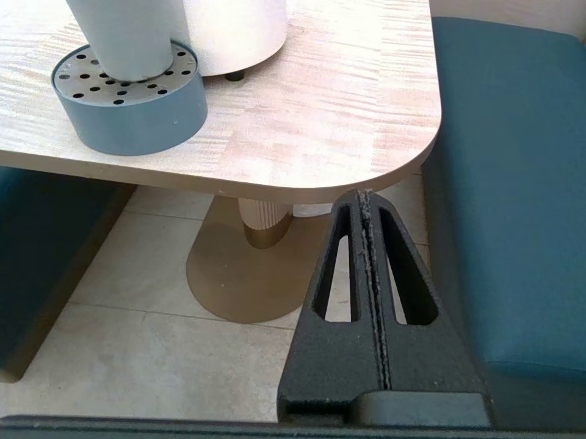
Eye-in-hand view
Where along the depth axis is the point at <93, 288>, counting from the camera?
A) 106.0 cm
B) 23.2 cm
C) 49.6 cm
A
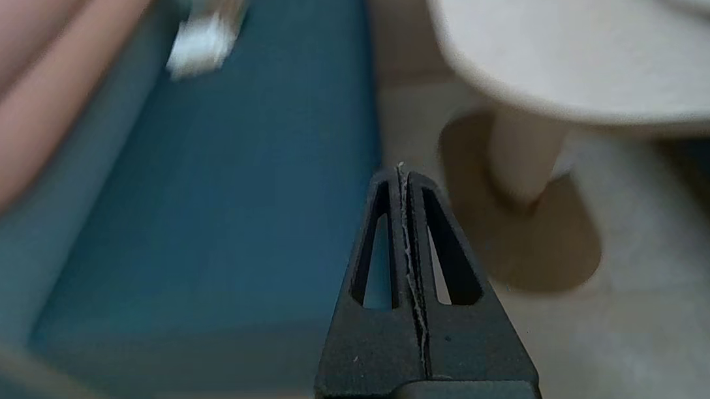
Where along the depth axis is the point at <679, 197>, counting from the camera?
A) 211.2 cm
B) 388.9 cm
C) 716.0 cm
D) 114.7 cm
D
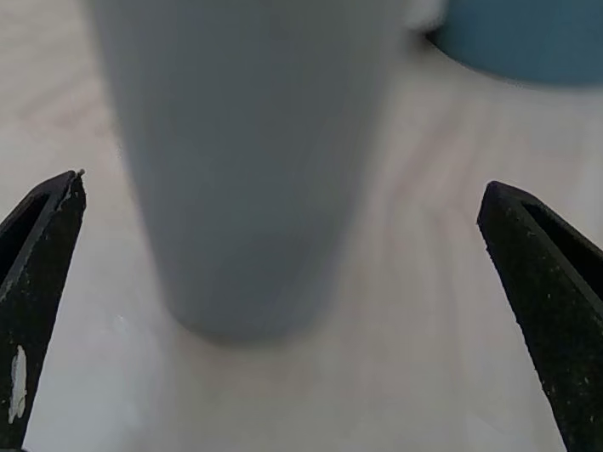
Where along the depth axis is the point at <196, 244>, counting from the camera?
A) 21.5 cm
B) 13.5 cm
B
